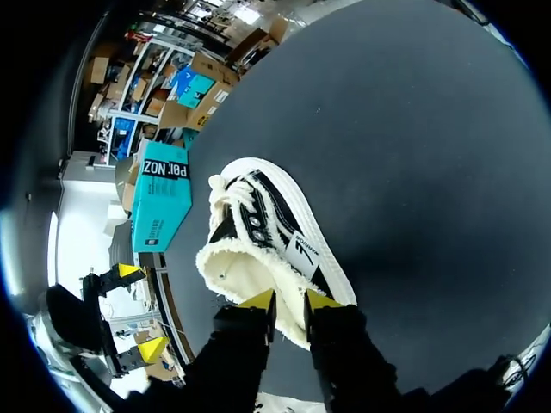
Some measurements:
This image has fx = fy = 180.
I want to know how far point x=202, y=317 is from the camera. 38.9 centimeters
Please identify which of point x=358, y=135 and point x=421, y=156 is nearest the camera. point x=421, y=156
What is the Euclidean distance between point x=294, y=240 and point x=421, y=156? 15.2 centimeters
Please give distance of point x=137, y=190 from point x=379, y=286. 78.5 centimeters
